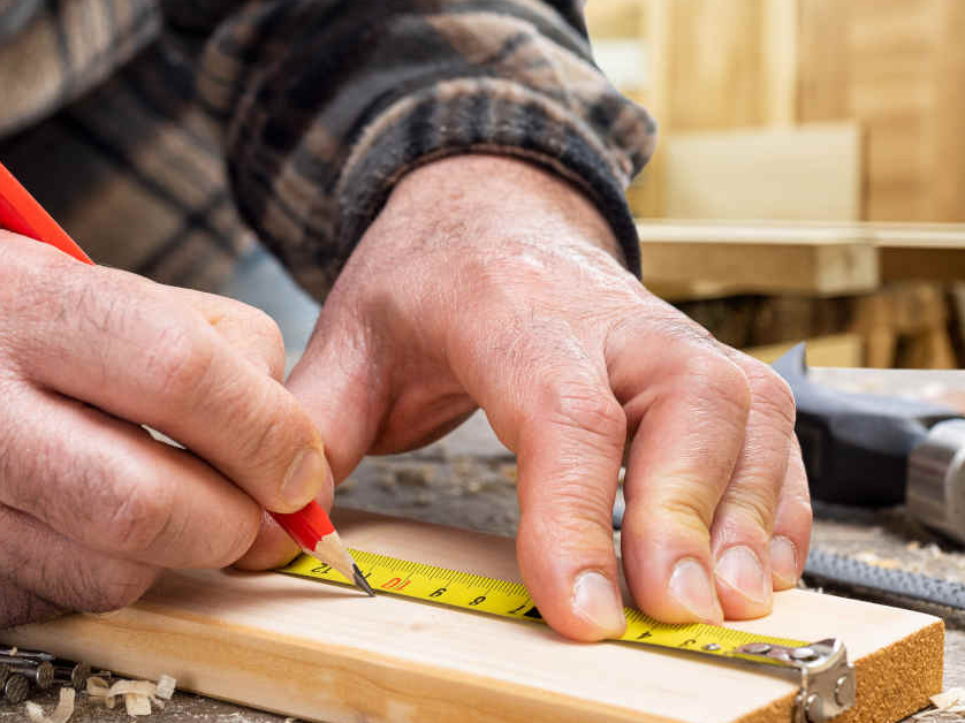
Seen from the camera, the yellow tape measure near column 640, row 628 lies at a depth of 35.8 cm.
The depth of the red carpenter pencil near column 0, row 196 is 36.7 cm.
The image puts the spot at column 320, row 378 at a depth of 44.4 cm.
Of the two, the spot at column 401, row 67 and the spot at column 659, row 492, the farther is the spot at column 401, row 67.
From the yellow tape measure near column 640, row 628 to the red carpenter pencil near column 0, row 196 it is 15.6 cm.
The distance from the camera to the spot at column 4, row 424 is 34.1 cm.
